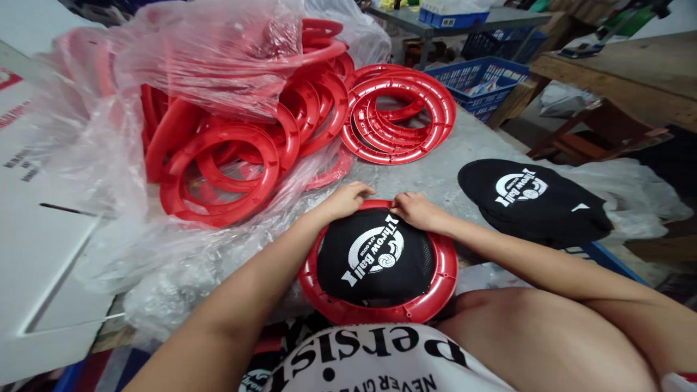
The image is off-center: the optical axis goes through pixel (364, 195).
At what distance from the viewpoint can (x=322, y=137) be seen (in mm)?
412

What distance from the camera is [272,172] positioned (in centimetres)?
34.0

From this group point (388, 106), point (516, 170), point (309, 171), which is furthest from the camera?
point (388, 106)

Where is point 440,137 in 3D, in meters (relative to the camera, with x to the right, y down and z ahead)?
(0.215, -0.219, 0.487)

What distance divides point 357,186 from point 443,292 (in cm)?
27.9

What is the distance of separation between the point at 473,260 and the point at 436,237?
0.090m

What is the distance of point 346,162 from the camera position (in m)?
0.465

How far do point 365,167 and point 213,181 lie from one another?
15.51 inches

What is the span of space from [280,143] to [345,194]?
0.298m

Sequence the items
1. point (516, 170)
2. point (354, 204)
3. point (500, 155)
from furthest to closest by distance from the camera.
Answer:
point (500, 155), point (516, 170), point (354, 204)

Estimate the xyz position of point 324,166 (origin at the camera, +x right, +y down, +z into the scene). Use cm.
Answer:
(-10.0, -9.7, 43.0)

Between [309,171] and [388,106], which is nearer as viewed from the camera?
[309,171]

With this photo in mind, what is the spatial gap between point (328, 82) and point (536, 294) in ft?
2.039

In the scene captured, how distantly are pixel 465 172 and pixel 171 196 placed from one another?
0.725 meters

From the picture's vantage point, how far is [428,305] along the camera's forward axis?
0.276 m

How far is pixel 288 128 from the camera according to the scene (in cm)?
38.0

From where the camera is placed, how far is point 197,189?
1.497 ft

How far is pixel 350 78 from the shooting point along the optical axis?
0.577 meters

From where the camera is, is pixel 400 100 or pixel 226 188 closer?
pixel 226 188

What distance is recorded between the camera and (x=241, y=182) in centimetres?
42.2

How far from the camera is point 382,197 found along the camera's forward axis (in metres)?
0.423

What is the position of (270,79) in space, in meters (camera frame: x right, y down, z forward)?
(-0.195, -0.321, 0.358)

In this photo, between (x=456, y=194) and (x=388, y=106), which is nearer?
(x=456, y=194)
